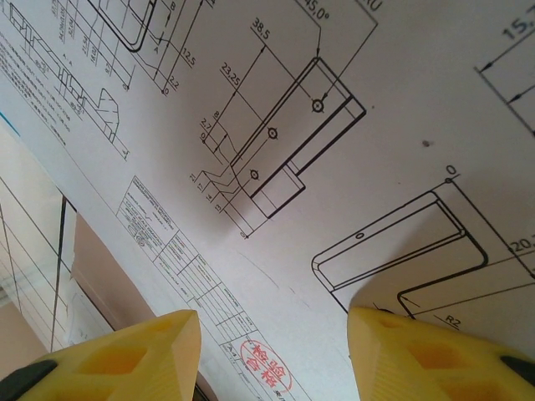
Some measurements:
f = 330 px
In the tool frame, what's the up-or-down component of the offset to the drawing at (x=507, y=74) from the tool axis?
up by 6.8 cm

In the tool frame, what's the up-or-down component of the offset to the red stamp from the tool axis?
down by 3.9 cm

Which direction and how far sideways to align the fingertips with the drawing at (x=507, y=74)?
right by 3.4 cm

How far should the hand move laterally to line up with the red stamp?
left by 0.4 cm

